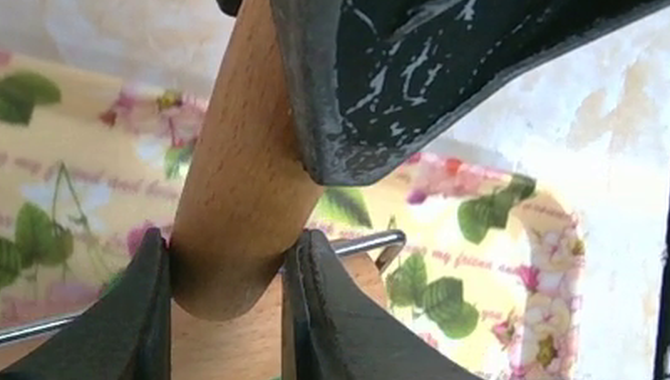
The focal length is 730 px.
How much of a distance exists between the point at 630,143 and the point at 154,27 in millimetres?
188

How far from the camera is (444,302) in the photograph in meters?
0.249

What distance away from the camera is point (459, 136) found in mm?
259

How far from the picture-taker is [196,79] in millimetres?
219

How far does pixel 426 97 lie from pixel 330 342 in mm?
33

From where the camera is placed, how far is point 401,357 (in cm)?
9.0

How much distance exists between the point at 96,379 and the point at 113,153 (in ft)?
0.456

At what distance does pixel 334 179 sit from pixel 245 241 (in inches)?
1.10

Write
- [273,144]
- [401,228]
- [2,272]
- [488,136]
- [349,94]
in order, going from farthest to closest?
[488,136], [401,228], [2,272], [273,144], [349,94]

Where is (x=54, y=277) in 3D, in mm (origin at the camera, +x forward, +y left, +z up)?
(194, 78, -24)

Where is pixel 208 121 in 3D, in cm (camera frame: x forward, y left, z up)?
(11.3, 2.0, 1.1)

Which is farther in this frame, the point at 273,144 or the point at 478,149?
the point at 478,149

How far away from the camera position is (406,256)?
0.244m

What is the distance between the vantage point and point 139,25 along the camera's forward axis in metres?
0.212

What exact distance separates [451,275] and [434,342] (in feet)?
0.075

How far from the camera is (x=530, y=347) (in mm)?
263

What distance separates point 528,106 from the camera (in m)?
0.273

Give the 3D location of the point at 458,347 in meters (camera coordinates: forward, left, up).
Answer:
(0.250, -0.040, -0.052)

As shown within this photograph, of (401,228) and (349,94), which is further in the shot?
(401,228)

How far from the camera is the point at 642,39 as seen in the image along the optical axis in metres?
0.300

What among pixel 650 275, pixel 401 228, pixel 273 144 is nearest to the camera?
pixel 273 144

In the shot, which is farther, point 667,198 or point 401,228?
point 667,198
